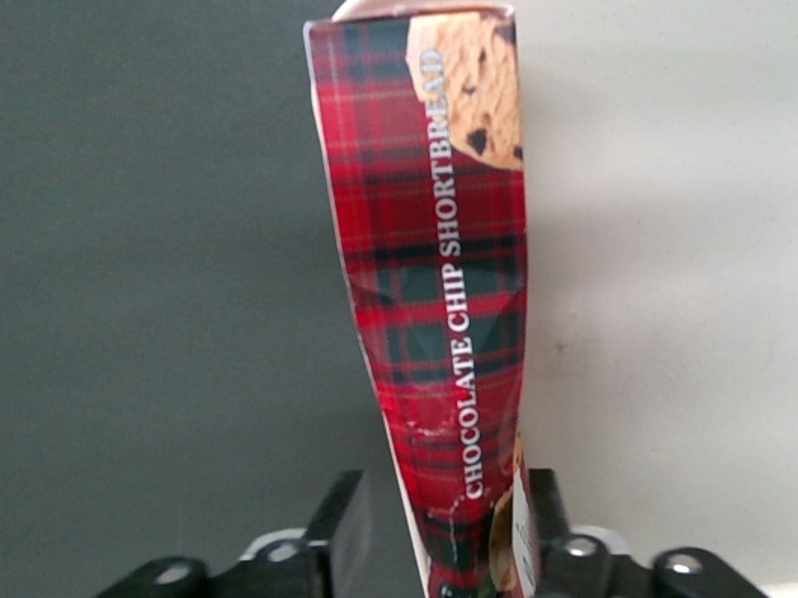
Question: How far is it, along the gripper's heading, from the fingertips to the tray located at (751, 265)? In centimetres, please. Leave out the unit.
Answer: 3.3

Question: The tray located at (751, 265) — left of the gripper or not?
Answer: No

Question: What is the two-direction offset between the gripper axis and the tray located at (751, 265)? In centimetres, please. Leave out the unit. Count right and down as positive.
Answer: (9.8, -6.0)

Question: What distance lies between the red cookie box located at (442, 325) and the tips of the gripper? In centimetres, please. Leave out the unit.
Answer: 6.0

